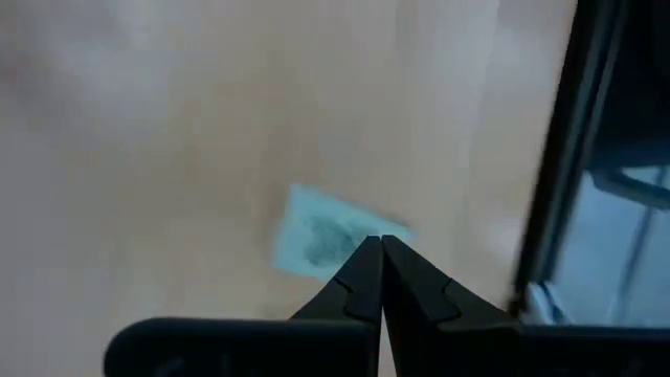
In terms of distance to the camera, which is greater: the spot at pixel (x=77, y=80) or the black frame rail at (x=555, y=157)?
That would be the black frame rail at (x=555, y=157).
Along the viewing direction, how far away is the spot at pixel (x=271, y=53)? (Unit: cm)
It's 12.9 cm away.
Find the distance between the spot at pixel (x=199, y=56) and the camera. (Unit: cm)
I'd estimate 12.1 cm.
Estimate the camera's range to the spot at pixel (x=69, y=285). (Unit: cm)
The camera is 12.3 cm from the spot at pixel (x=69, y=285).
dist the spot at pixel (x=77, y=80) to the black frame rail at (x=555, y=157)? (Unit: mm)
It's about 227 mm.
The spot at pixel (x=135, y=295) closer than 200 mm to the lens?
yes
